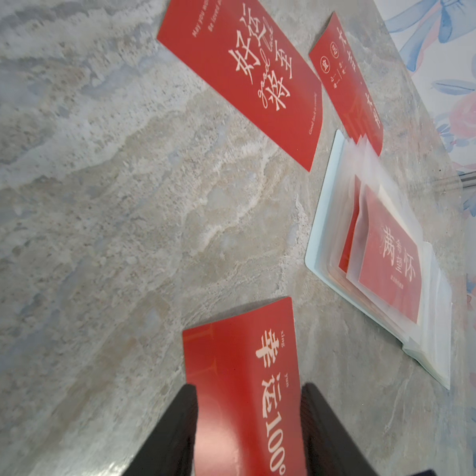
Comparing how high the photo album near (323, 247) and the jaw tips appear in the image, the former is higher.
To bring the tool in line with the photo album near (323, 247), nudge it right.
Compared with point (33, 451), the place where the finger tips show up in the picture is higher.
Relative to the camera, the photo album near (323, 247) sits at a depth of 23 cm.
